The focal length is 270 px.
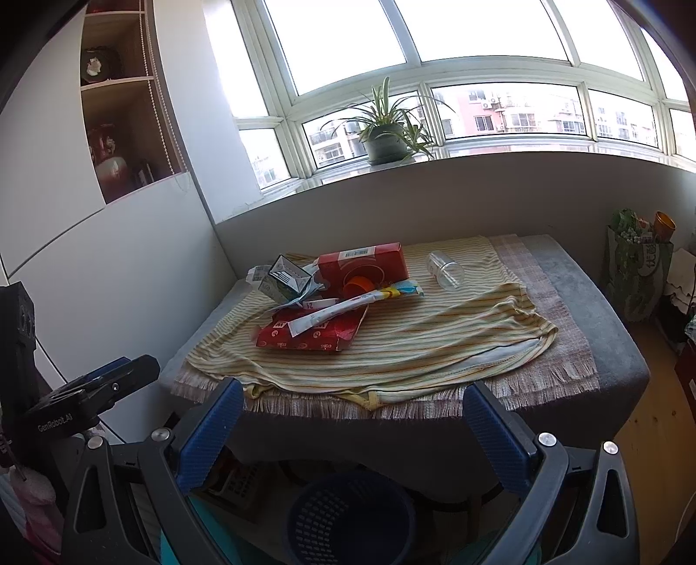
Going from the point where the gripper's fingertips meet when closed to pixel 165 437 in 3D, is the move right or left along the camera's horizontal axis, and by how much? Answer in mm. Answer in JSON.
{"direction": "left", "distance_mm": 61}

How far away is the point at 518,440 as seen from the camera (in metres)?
0.063

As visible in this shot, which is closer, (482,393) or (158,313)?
(482,393)

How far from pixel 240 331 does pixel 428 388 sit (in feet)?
1.190

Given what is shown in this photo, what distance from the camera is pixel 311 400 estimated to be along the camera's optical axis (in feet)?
0.974

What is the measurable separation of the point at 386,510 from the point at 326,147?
5.026 feet

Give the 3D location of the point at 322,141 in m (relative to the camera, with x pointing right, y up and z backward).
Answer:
(-0.147, 0.845, -1.228)

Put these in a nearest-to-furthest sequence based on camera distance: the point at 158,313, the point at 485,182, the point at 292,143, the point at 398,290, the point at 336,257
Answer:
1. the point at 398,290
2. the point at 336,257
3. the point at 485,182
4. the point at 158,313
5. the point at 292,143

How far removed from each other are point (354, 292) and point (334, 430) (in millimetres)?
200

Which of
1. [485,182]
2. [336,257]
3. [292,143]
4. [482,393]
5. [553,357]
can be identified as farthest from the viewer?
[292,143]

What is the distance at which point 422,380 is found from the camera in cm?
27.0

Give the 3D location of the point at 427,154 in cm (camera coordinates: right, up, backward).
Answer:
(17.5, 33.1, -51.9)

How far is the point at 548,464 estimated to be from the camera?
49 millimetres

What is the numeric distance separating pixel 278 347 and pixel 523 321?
32.5cm

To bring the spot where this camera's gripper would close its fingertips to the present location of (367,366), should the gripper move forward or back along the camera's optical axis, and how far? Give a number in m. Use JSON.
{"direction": "forward", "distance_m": 0.170}

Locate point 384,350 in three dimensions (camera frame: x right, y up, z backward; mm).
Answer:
(41, -58, -317)

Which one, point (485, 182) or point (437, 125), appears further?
point (437, 125)

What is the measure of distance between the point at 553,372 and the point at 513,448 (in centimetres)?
22.2

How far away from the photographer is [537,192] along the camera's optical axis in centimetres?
44.8

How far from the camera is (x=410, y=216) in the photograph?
22.29 inches

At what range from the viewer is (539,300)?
0.298 m

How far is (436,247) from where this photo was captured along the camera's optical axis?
1.740 feet

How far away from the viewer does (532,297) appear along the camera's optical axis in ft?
1.013

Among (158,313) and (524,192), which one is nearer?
(524,192)

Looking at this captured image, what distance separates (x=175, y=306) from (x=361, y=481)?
613 mm

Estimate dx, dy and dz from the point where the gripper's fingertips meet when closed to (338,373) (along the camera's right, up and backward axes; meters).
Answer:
(-0.015, -0.048, -0.179)

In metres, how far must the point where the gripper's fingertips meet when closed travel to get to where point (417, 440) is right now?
0.194
